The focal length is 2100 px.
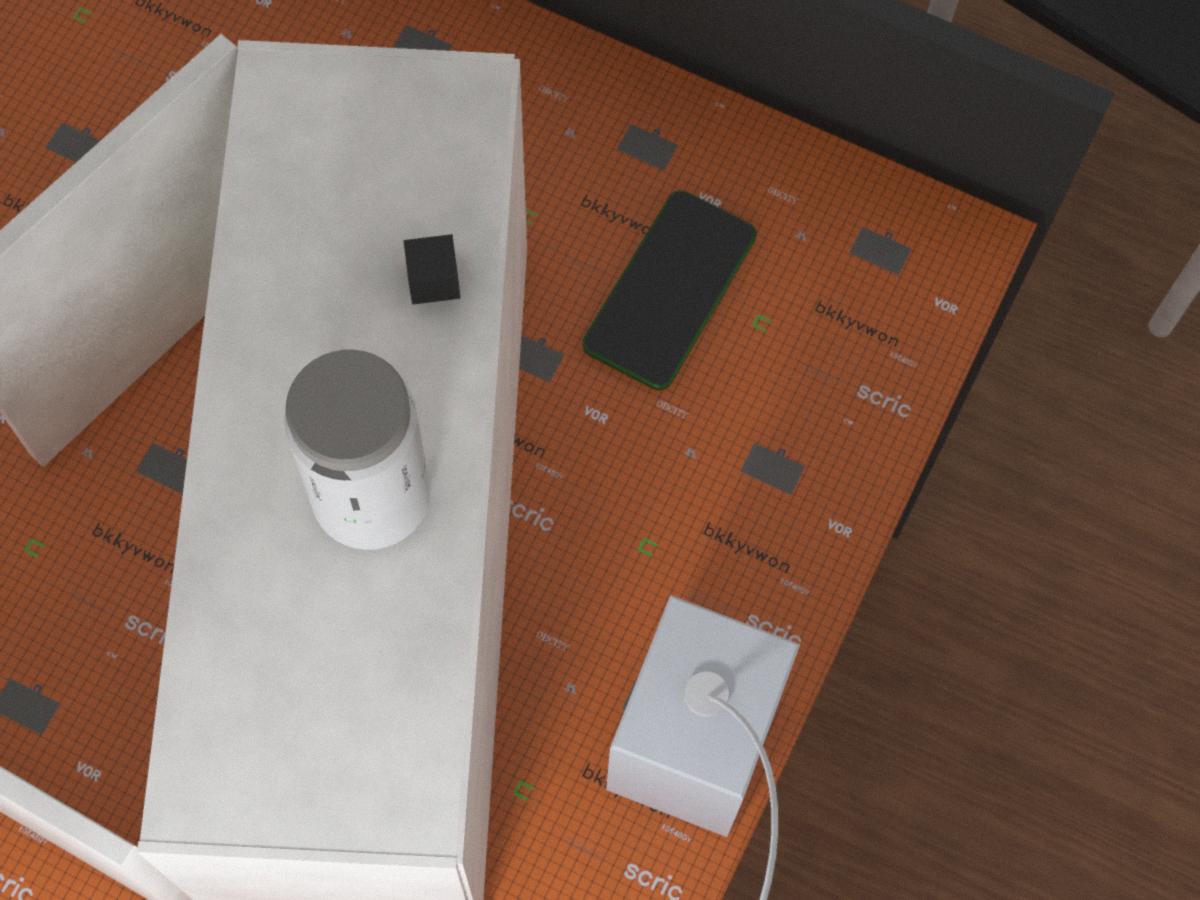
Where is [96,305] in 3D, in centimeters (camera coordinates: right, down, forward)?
(-34.3, -9.9, 143.1)

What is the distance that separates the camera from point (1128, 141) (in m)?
2.588

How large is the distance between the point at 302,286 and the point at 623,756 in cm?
35.9

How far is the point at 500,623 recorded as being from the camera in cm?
148.1

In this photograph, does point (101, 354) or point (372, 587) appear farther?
point (101, 354)

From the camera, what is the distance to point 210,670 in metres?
1.202

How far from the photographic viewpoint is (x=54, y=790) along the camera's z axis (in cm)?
145.7

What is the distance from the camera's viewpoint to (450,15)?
65.94 inches

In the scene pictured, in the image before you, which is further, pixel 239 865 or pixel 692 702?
pixel 692 702

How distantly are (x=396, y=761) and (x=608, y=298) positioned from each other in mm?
508

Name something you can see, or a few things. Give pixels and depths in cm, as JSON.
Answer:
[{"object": "phone", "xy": [669, 290], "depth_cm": 158.6}]

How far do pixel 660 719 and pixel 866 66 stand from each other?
0.538 meters

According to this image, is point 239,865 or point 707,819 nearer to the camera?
point 239,865

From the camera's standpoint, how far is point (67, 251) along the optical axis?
1.350m

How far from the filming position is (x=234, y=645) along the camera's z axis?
1207 millimetres

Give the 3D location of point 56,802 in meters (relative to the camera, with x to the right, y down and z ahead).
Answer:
(-0.304, 0.197, 1.174)

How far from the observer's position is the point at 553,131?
1.640 meters

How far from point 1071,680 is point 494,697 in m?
1.090
